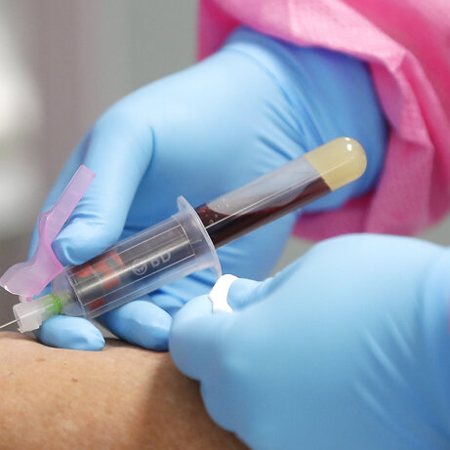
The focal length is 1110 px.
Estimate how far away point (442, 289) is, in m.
0.251
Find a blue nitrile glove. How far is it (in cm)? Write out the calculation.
Pixel: (210, 163)
Endpoints: (39, 334), (345, 56)
Span in pixels = √((345 - 39)² + (334 - 56)²) = 413 px
Physical span ≈ 14.1 cm
Distance = focal length · physical span / span in pixels = 1110 · 14.1 / 413 = 37.9 cm
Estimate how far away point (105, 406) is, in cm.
29.6
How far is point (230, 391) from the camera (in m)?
0.272
